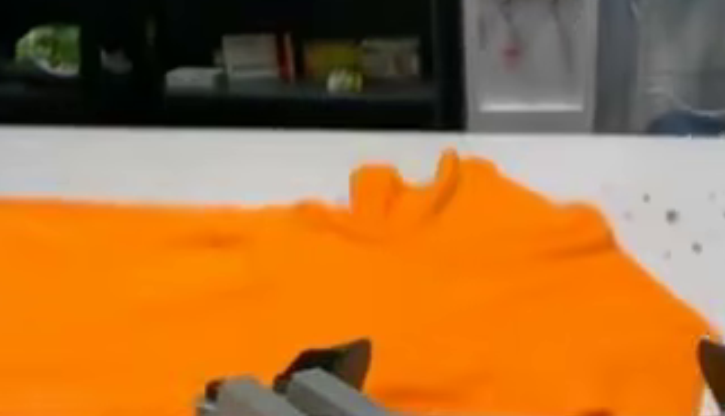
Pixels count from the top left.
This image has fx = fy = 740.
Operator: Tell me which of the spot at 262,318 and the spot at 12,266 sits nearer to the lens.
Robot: spot at 262,318
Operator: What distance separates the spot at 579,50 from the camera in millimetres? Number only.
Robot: 1595
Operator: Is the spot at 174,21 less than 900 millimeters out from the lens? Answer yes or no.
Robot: No.
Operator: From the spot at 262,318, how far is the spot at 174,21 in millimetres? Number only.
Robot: 1821
